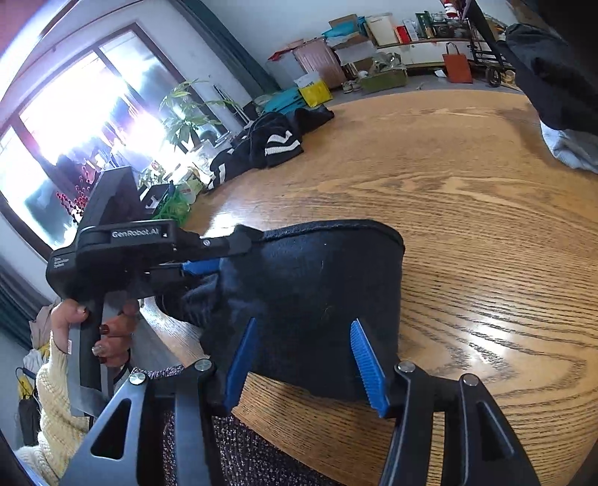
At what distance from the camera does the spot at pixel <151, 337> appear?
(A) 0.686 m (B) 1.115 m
B

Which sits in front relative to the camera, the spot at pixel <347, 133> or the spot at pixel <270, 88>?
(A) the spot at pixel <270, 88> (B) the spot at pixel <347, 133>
B

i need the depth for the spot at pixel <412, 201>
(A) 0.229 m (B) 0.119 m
A

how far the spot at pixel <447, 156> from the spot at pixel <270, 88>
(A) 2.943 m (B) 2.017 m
A

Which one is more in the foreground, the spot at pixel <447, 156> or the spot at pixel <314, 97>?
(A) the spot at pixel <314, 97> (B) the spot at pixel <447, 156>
B

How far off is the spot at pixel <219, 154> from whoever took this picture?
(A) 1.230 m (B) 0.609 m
B

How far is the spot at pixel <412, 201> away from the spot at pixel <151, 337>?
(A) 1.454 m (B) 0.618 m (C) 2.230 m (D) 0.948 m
A

